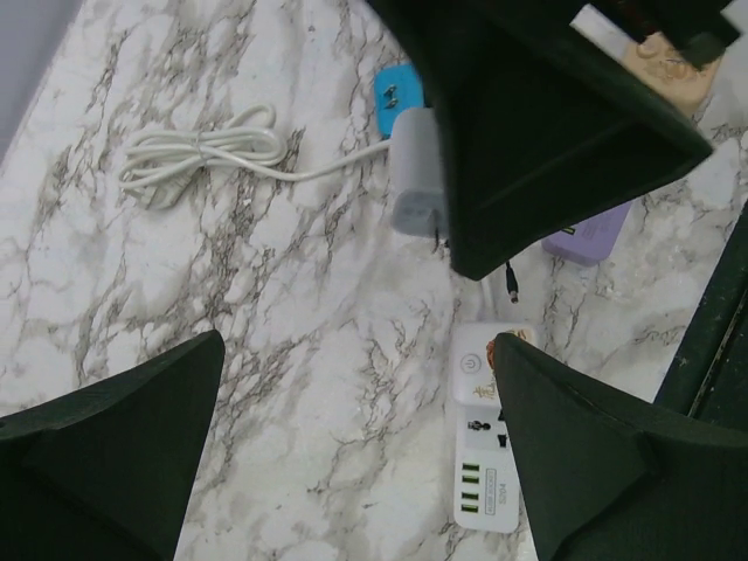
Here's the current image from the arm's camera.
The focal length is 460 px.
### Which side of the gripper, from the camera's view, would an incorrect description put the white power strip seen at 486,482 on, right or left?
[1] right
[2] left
[2]

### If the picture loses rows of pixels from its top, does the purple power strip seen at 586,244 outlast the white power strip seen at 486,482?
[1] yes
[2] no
[2]

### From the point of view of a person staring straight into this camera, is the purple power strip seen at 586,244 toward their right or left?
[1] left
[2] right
[1]

